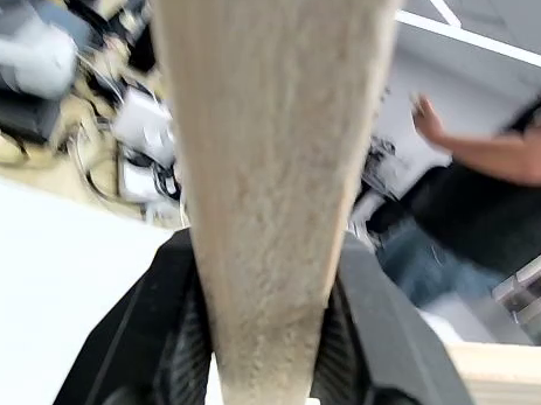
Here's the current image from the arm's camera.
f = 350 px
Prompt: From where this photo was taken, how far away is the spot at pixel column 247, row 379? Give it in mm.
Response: around 77 mm

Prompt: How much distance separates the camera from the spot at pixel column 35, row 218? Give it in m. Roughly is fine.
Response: around 0.38 m

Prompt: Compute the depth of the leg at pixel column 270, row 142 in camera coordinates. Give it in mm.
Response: around 45 mm

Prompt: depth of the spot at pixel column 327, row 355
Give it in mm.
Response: around 64 mm

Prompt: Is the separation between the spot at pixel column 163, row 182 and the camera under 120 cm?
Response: yes

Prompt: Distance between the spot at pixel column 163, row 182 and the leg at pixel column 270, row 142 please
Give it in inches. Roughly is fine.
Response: around 21 in

